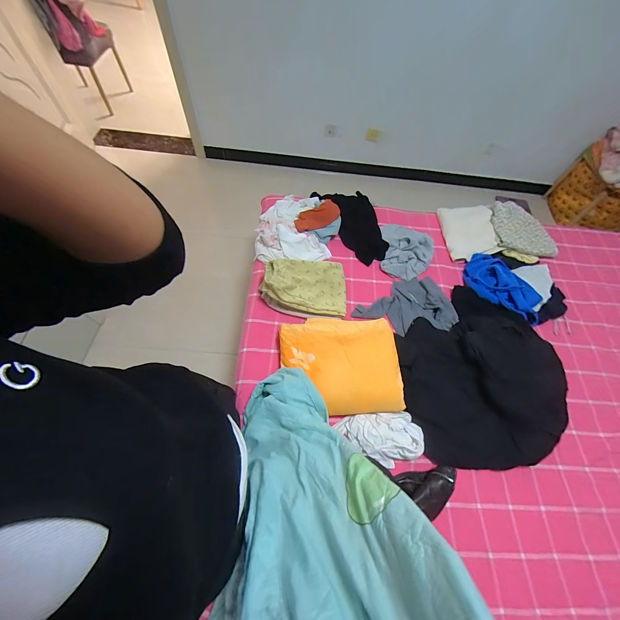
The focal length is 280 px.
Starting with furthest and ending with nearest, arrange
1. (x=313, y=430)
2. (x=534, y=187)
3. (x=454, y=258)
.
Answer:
(x=534, y=187) → (x=454, y=258) → (x=313, y=430)

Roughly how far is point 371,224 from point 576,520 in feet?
3.756

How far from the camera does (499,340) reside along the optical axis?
82.8 cm

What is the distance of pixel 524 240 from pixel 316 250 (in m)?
0.888

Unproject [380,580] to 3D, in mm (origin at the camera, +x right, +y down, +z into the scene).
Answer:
(89, 340, 348)

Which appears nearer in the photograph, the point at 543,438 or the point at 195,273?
the point at 543,438

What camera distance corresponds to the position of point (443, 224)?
1243 mm

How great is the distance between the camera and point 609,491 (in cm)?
80.8

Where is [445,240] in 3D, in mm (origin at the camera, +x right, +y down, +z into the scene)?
(596, -305, 1214)

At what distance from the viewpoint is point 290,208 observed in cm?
117.6

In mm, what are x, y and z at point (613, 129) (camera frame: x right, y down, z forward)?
(1780, -1059, 1622)

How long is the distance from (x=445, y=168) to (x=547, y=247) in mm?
1201

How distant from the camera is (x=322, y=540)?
44.0 centimetres

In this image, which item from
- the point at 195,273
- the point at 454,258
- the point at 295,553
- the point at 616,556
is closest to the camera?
the point at 295,553

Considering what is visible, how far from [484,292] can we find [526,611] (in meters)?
0.910

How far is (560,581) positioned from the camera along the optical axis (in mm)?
710

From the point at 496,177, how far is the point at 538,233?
3.878 feet

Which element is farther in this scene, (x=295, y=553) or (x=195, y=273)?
(x=195, y=273)

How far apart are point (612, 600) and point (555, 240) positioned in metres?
1.261

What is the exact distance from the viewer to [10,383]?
0.512 feet

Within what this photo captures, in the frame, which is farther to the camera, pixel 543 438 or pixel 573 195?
pixel 573 195

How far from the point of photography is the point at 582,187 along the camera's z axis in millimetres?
1770

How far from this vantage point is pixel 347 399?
832mm
